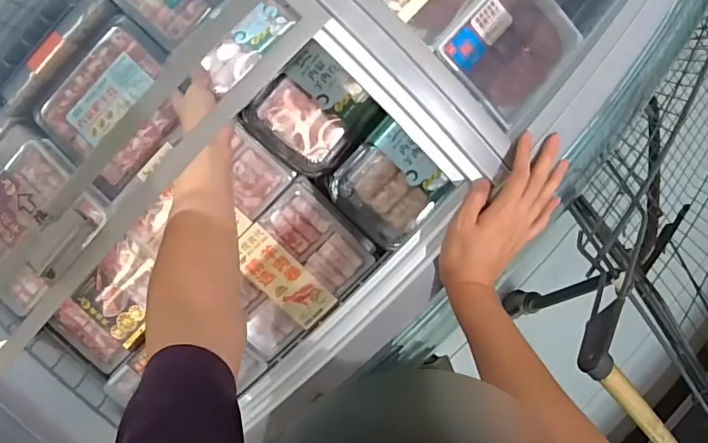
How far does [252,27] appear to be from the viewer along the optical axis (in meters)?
0.667

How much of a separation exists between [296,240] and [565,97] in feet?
1.425

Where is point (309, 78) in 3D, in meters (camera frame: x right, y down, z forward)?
(-0.062, -0.206, 0.732)

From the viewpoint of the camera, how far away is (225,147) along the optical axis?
575 mm

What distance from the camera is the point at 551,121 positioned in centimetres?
52.5

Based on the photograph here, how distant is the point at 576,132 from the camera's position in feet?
1.783

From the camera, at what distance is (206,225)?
49.3 centimetres

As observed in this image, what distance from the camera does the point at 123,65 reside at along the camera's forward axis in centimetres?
68.3

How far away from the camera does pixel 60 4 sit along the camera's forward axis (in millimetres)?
629

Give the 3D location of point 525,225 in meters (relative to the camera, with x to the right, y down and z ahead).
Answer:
(0.180, 0.007, 0.526)

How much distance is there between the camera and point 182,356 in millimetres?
346

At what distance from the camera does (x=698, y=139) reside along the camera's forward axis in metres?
1.053

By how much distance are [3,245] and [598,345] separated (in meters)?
0.817

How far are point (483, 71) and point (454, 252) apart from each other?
1.179 ft

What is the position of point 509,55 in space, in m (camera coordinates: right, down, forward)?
(0.248, -0.250, 0.756)
